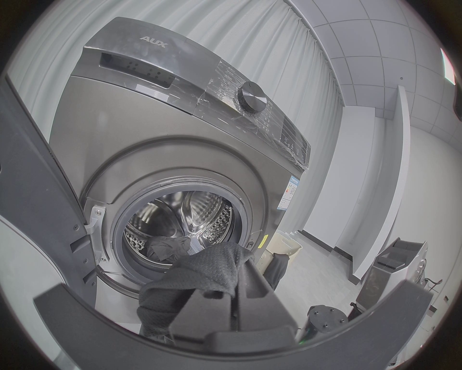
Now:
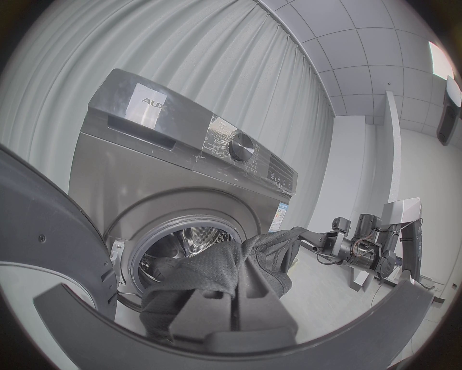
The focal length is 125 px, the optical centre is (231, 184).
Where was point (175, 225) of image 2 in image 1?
[168, 185]
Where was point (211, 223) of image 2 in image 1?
[212, 188]
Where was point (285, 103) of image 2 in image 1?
[295, 85]
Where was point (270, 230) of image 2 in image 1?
[279, 207]
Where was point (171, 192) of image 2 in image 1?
[165, 141]
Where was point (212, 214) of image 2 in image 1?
[214, 177]
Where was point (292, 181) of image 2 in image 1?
[305, 154]
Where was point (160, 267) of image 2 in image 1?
[155, 246]
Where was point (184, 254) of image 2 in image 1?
[182, 233]
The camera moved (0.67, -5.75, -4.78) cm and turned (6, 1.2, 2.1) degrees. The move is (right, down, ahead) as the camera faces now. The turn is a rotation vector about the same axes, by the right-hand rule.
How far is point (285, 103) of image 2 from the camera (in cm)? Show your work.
In image 1: (295, 85)
Lens distortion: too large to triangulate
Estimated depth ≈ 112.7 cm
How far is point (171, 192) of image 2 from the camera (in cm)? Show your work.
In image 1: (165, 141)
Lens distortion: too large to triangulate
Estimated depth ≈ 22.2 cm
